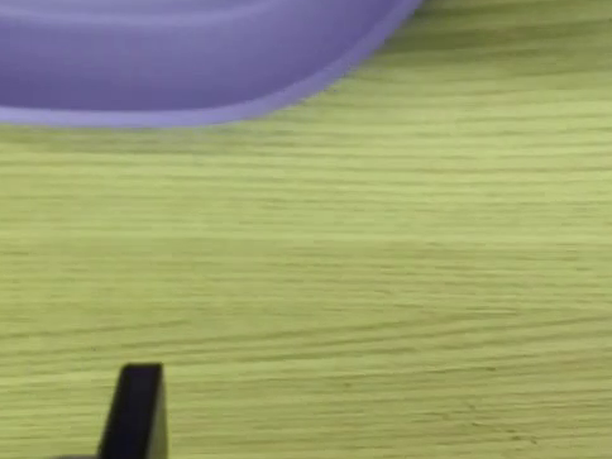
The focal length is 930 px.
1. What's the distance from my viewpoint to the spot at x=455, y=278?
26.2 cm
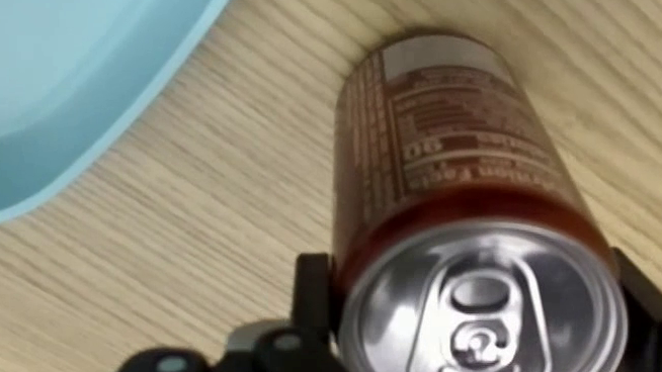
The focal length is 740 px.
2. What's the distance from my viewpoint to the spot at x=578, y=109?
22.2 cm
